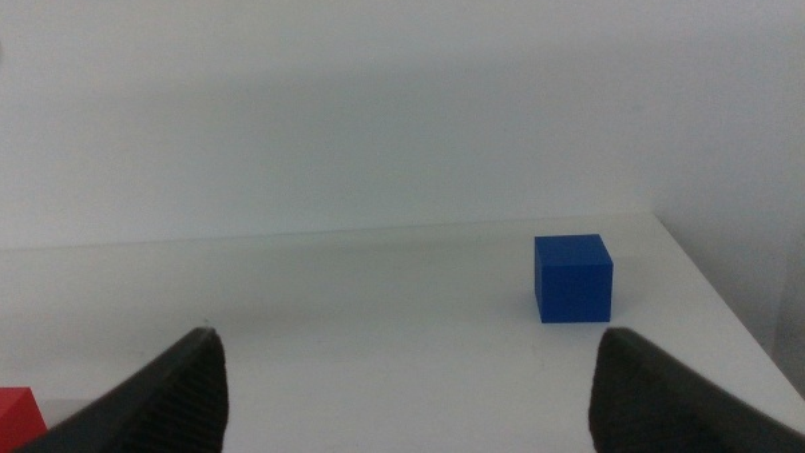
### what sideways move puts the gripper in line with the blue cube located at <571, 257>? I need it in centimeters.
13.7 cm right

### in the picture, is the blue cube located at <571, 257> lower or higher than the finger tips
higher

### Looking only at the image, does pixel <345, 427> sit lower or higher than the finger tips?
lower

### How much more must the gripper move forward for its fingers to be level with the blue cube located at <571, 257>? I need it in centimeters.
31.2 cm

